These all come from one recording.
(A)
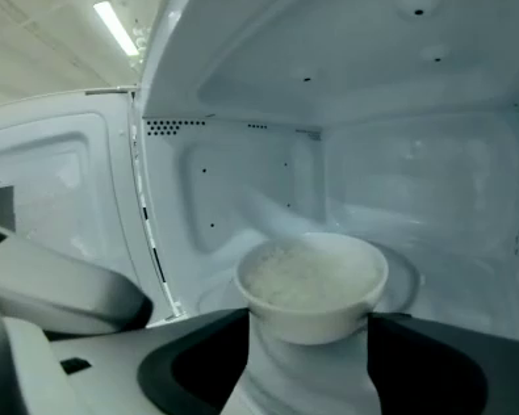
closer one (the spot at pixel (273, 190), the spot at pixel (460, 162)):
The spot at pixel (460, 162).
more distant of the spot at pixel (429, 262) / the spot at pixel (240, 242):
The spot at pixel (240, 242).
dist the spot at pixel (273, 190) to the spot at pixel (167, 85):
19.2cm.
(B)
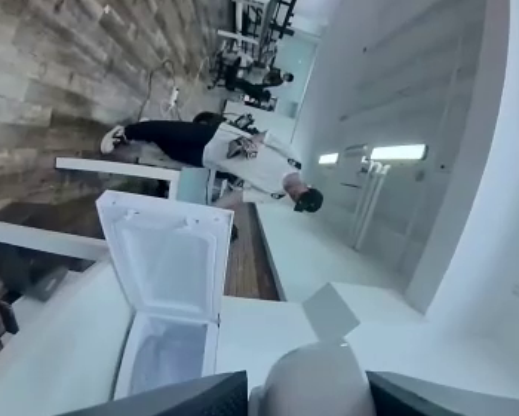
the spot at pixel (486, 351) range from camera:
78.1cm.
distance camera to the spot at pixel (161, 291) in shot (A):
19.8cm.
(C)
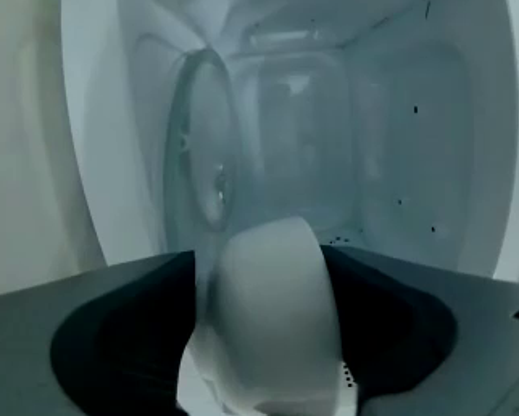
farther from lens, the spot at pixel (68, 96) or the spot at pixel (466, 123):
The spot at pixel (466, 123).
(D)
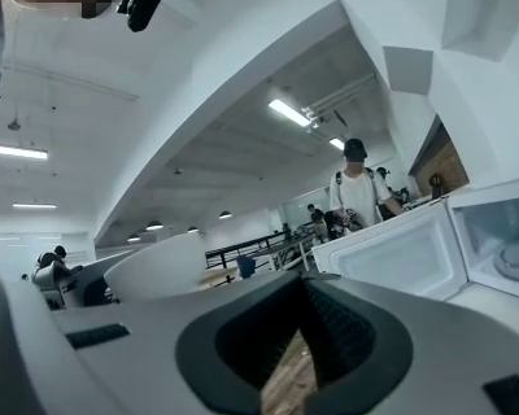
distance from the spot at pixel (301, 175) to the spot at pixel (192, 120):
370.6cm.
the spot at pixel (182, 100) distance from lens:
153.9cm.
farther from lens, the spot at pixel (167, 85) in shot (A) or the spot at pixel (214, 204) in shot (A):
The spot at pixel (214, 204) in shot (A).
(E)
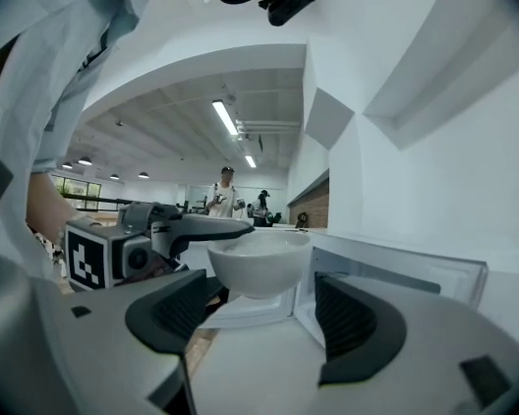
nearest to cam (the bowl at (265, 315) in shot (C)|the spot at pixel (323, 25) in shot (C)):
The bowl at (265, 315) in shot (C).
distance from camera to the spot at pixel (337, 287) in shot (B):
108.6cm.
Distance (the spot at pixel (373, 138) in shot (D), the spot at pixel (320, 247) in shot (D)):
460.9cm.
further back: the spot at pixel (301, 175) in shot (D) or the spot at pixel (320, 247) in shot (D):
The spot at pixel (301, 175) in shot (D).
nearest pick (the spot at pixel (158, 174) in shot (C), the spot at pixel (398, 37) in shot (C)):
The spot at pixel (158, 174) in shot (C).
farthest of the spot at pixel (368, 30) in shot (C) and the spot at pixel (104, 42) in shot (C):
The spot at pixel (368, 30) in shot (C).
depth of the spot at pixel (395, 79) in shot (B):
333.6cm.
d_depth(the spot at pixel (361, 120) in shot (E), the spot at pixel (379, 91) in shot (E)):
12.9cm.
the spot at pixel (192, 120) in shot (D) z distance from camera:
149.6cm.
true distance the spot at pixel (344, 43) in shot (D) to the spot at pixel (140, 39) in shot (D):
241.1cm.
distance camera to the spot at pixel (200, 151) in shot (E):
440.5cm.
